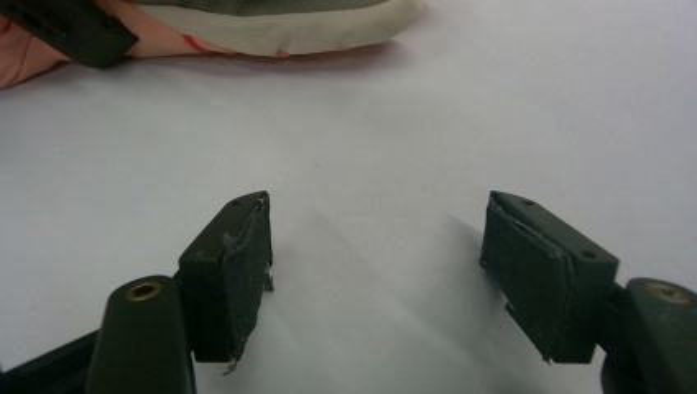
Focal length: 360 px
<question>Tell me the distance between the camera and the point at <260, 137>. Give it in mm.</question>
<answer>131 millimeters</answer>
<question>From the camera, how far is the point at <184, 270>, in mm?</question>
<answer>59 millimeters</answer>
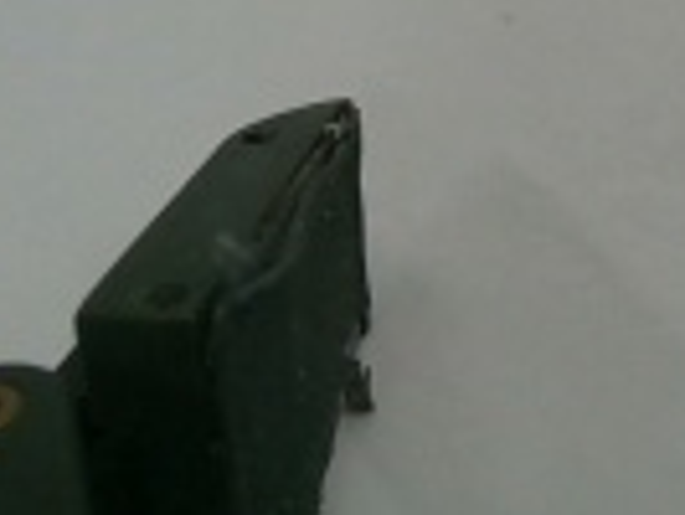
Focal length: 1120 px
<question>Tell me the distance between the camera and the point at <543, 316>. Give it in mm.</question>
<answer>108 millimeters</answer>
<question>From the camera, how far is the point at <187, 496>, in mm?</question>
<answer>70 millimeters</answer>
